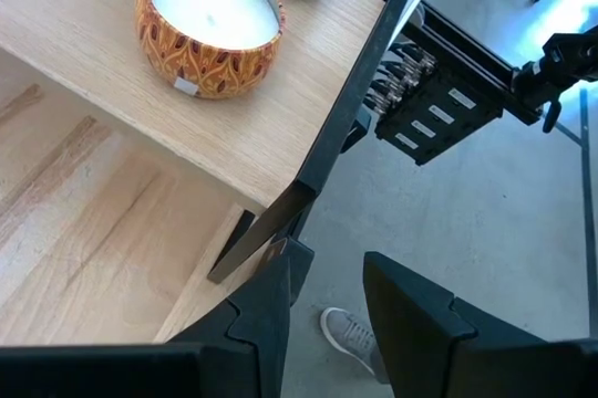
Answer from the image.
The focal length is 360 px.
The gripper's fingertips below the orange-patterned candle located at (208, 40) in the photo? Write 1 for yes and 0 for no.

1

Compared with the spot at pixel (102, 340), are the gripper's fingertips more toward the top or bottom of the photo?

top

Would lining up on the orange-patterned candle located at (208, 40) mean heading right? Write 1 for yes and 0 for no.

0

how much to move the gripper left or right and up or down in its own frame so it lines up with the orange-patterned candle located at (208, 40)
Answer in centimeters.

4 centimeters to the left, 7 centimeters up

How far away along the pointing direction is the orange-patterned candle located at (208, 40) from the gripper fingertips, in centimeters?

about 6 centimeters

